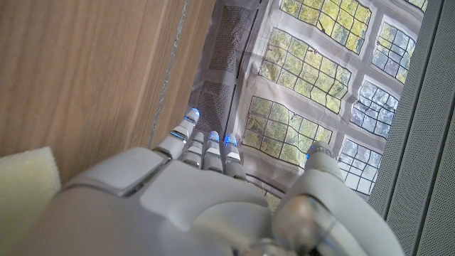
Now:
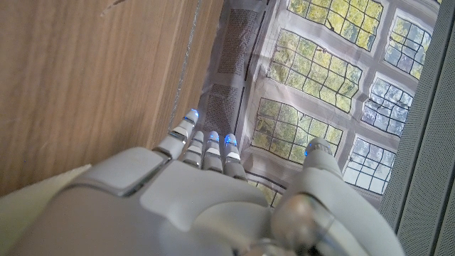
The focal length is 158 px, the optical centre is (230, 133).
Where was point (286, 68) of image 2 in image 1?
[277, 67]
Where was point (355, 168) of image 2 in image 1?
[343, 169]
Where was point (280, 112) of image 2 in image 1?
[271, 110]
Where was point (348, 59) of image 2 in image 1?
[338, 61]
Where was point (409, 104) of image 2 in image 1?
[394, 107]
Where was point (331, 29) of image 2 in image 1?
[322, 31]
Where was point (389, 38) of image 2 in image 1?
[377, 43]
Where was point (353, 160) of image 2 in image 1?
[342, 160]
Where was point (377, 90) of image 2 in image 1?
[365, 93]
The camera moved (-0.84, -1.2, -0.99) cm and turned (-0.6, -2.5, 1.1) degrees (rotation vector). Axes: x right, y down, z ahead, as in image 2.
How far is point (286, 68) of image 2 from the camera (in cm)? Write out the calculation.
Match in image 1: (277, 67)
Lens distortion: small, but non-square pixels can throw off triangulation
Depth by eye ≈ 52.7 cm
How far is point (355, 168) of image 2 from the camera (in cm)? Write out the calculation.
Match in image 1: (343, 169)
Lens distortion: small
With the camera's turn undone = (343, 169) rotated by (0.6, 2.5, -1.1) degrees = (354, 166)
Parallax in y = 166 − 168 = -2 px, too small to triangulate
Depth by eye ≈ 60.6 cm
